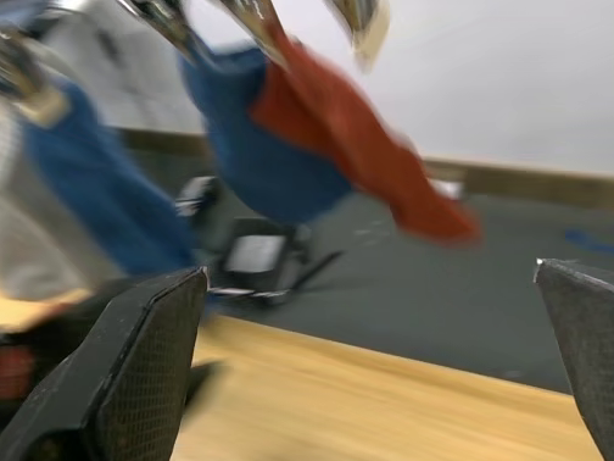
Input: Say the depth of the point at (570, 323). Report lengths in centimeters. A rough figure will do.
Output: About 9 cm from the camera.
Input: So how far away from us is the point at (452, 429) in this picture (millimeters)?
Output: Approximately 292 mm.
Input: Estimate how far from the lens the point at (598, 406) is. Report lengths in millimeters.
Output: Looks like 78 mm.
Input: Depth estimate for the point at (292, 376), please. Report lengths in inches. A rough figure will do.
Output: Close to 14 in.
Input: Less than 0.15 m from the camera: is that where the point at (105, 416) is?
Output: Yes
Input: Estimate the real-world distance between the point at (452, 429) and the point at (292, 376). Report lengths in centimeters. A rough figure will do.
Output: They're about 12 cm apart.
